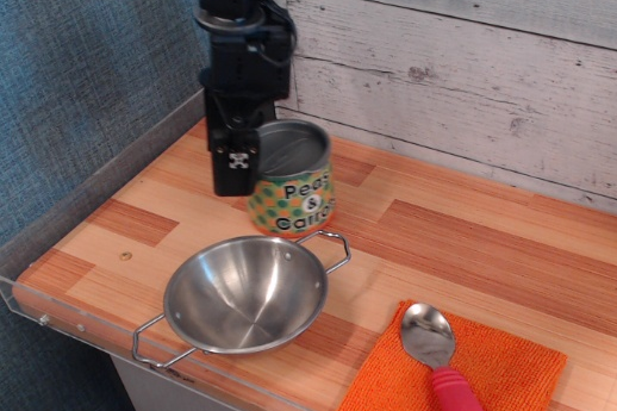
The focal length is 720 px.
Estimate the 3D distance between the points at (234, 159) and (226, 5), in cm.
8.6
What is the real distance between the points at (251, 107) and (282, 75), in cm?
2.9
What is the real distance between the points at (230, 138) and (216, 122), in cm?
7.8
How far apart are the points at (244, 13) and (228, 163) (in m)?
0.088
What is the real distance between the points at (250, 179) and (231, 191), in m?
0.015
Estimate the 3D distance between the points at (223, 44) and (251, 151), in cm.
6.4
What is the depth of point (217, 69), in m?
0.428
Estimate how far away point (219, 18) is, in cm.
41.2
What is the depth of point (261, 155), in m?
0.446
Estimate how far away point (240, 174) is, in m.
0.462
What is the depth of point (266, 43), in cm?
42.4
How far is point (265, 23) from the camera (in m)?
0.420
